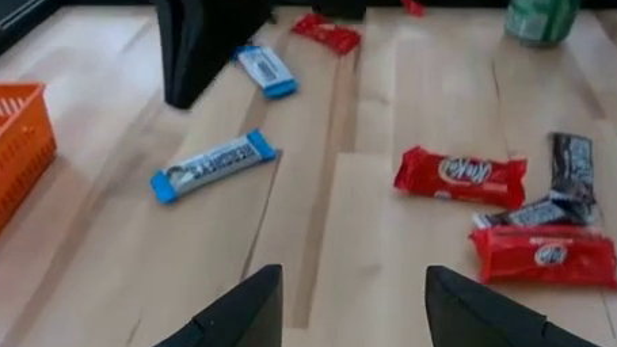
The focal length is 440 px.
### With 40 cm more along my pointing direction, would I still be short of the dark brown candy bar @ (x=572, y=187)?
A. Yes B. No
B.

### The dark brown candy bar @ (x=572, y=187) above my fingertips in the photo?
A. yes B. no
A.

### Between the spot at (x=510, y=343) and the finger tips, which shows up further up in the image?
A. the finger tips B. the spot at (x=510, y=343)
A.

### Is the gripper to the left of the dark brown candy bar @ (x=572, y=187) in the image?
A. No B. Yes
B.

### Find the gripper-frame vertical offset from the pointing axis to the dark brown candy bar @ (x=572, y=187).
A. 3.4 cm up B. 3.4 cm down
B.

